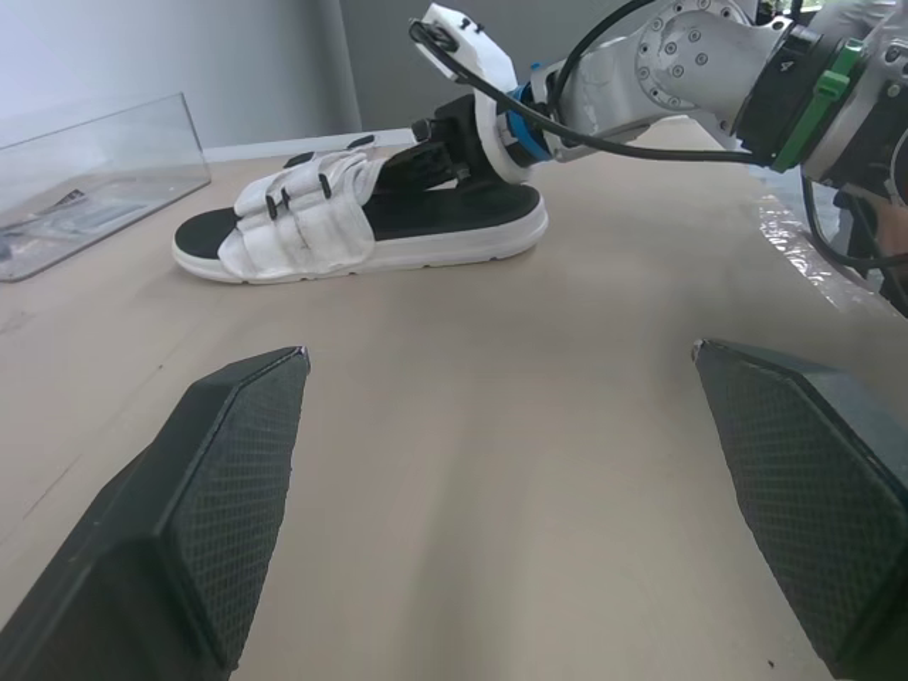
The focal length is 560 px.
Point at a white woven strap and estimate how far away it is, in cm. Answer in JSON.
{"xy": [301, 226], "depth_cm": 34.2}
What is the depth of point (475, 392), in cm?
25.7
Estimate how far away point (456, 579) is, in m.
0.179
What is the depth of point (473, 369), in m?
0.273
